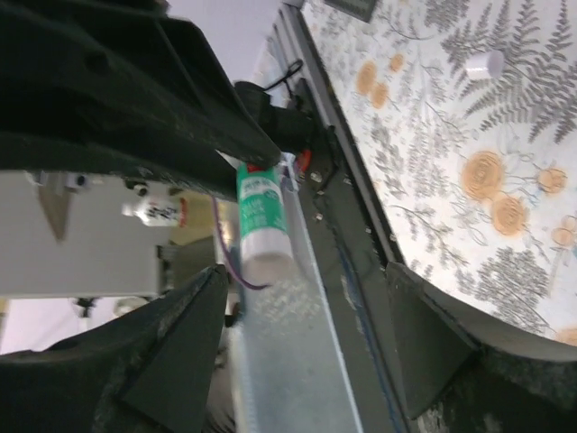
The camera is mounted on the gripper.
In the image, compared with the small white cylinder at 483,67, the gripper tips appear lower.
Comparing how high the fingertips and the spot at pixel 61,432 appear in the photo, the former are higher.
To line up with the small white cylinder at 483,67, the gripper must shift right.
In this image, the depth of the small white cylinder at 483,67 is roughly 0.294 m.
